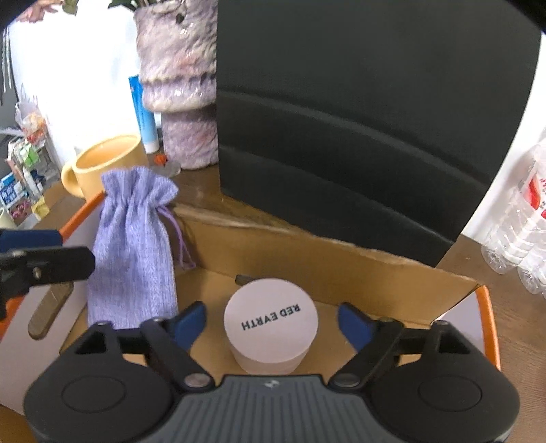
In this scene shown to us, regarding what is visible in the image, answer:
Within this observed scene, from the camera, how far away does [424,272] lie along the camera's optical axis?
14.9cm

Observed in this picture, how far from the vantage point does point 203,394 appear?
0.050 metres

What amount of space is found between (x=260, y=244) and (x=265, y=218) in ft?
0.344

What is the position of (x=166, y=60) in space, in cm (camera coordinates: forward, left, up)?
(20.7, 11.8, 20.6)

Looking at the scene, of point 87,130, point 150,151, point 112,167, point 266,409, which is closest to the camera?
point 266,409

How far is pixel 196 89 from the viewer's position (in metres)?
0.242

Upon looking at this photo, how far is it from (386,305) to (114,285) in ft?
0.694

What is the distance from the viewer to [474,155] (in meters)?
0.123

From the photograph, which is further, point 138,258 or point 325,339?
point 325,339

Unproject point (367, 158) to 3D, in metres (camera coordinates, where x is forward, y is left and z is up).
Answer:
(0.179, -0.073, 0.068)

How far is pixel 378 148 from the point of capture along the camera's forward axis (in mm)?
168

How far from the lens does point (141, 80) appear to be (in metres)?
0.235

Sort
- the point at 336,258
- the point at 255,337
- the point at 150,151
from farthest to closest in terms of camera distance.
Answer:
the point at 150,151 → the point at 336,258 → the point at 255,337

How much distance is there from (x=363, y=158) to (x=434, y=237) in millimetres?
90

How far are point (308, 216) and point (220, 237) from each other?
0.103 meters

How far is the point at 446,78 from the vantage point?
10.4 cm

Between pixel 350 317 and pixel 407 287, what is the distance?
73mm

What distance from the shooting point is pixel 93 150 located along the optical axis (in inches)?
10.00

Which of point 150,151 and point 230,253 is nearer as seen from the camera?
point 230,253

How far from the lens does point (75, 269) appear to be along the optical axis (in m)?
0.092

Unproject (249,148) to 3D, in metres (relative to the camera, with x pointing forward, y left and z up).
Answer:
(0.238, 0.023, 0.097)

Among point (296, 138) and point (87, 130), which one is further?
point (87, 130)

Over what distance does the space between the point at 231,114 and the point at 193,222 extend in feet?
0.383
